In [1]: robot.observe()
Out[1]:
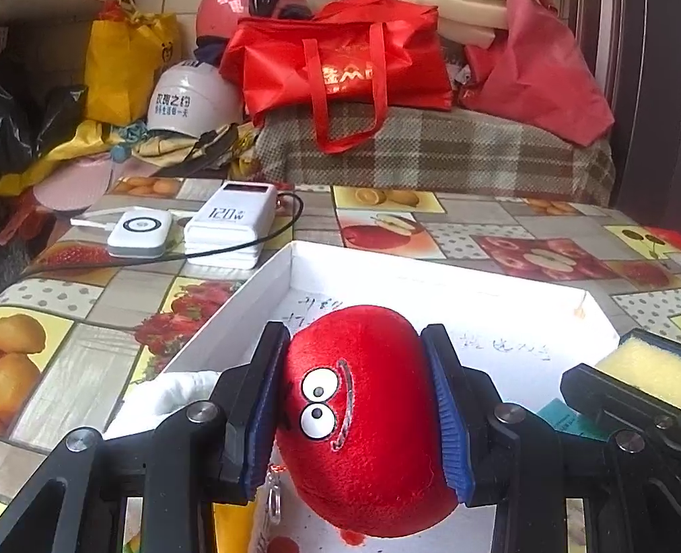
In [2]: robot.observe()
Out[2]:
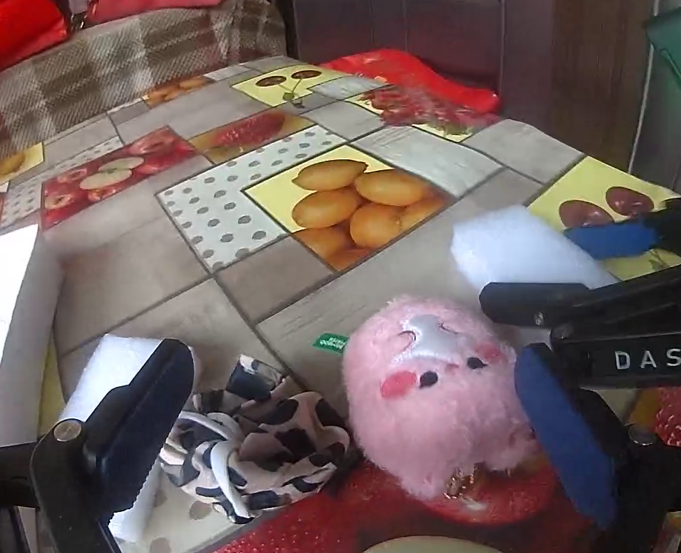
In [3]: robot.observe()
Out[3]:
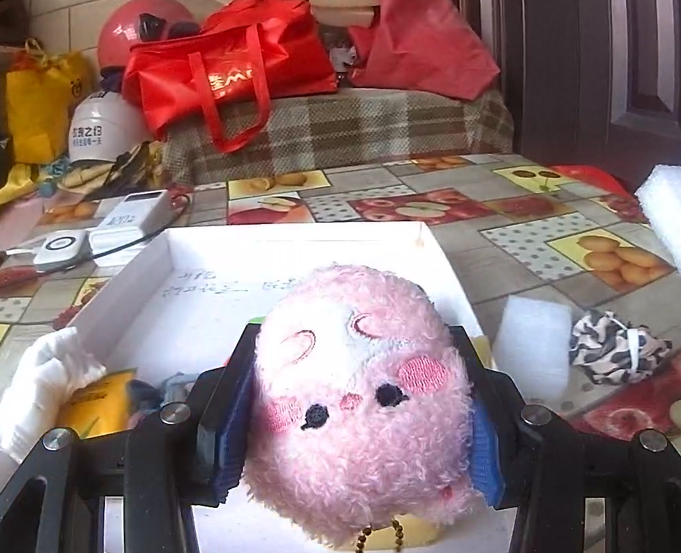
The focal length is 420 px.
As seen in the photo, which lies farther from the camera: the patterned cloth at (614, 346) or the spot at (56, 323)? The spot at (56, 323).
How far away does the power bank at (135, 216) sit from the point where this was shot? 423 mm.
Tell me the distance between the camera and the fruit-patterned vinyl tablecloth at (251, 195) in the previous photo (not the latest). 290 mm.
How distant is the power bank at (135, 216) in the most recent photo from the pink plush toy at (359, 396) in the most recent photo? 421 mm.
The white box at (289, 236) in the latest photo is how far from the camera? 359 mm.
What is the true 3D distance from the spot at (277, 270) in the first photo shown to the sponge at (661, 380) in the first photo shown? 255 mm.
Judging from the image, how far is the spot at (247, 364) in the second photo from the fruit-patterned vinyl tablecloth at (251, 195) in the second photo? 165 mm.
